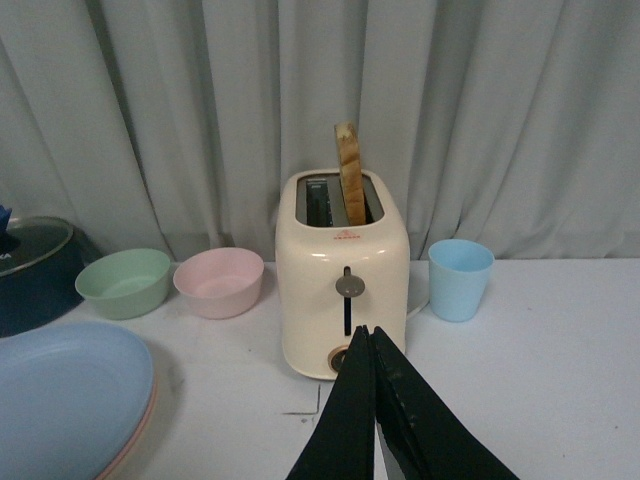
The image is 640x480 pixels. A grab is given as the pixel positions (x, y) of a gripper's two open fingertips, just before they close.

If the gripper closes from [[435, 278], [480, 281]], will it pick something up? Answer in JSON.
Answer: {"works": false, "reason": "too_narrow"}

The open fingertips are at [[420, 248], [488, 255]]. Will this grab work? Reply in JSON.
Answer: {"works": false, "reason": "slips"}

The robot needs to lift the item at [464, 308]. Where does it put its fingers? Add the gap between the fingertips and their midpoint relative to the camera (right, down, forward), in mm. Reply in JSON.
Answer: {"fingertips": [[419, 265], [495, 281]], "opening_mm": 90, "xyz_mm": [166, 35, 484]}

